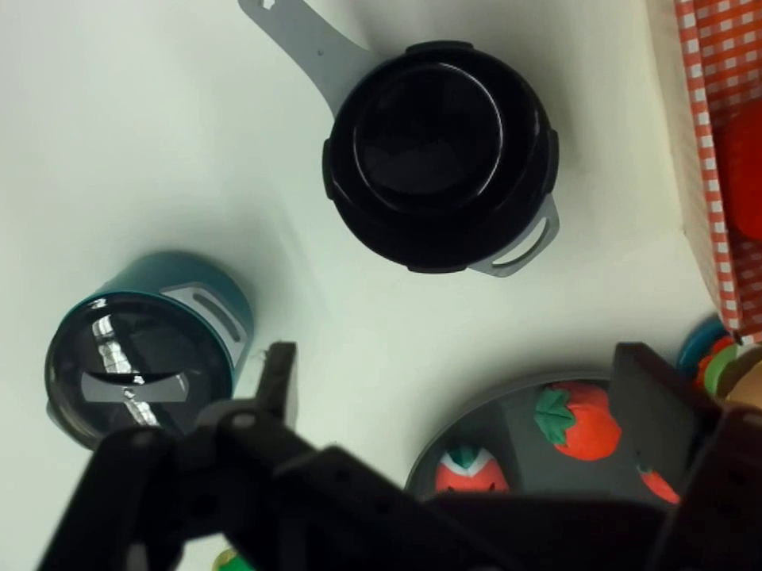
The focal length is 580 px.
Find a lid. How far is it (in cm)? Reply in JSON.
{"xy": [136, 369], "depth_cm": 34.6}
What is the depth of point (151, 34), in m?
0.359
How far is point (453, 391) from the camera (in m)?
0.441
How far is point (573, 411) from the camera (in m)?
0.384
